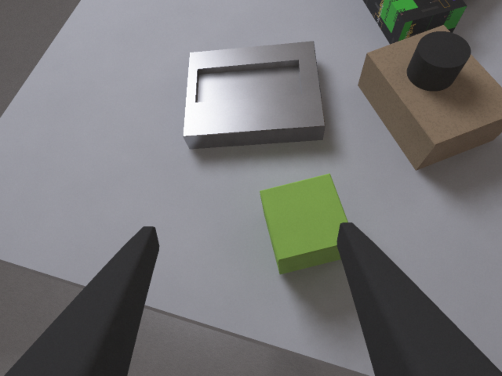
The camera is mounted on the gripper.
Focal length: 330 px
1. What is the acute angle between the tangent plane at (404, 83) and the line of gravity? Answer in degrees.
90
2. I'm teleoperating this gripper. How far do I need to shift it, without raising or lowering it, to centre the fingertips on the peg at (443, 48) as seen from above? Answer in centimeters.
17.2
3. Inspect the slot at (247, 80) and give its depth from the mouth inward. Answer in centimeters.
0.6
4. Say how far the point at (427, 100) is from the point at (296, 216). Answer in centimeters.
11.8
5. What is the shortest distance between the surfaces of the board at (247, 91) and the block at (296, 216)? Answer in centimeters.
4.8
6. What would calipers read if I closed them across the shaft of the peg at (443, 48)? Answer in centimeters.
3.0
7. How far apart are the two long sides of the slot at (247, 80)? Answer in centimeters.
3.4
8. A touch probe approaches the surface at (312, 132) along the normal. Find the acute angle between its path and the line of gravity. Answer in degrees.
90
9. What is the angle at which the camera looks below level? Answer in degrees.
65
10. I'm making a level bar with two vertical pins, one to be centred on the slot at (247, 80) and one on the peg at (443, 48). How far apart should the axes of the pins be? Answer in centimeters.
12.6
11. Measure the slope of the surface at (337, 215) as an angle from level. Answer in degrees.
0
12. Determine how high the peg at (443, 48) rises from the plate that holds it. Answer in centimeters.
2.1
